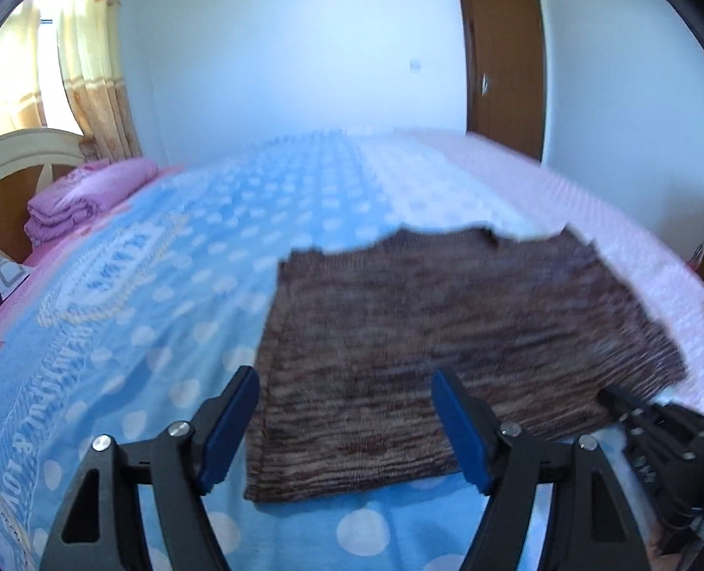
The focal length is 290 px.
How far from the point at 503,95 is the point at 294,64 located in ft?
5.575

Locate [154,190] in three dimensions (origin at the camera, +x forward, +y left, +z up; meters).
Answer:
(0.792, 0.672, 0.334)

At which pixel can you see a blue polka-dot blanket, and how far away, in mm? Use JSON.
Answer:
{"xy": [185, 256], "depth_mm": 390}

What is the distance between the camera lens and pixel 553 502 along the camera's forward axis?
0.163ft

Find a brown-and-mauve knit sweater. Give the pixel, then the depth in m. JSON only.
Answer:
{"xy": [447, 304], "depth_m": 0.260}

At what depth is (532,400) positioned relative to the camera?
0.564ft

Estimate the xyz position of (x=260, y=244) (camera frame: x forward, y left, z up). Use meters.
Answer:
(0.401, 0.131, 0.059)

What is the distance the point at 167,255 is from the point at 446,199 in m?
0.479

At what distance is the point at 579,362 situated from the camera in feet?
0.619

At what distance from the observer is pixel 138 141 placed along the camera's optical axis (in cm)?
140.6

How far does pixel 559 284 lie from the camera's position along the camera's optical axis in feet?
0.878

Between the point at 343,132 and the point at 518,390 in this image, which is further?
the point at 343,132

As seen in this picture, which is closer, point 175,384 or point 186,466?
point 186,466

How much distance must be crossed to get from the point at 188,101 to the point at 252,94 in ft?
1.785

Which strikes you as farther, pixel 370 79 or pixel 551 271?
pixel 370 79

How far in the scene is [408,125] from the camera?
2.036 m

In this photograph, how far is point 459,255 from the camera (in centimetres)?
32.6

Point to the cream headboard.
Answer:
[14,157]

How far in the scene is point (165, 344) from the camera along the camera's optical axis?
24.5 cm

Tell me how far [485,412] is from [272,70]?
7.875 ft
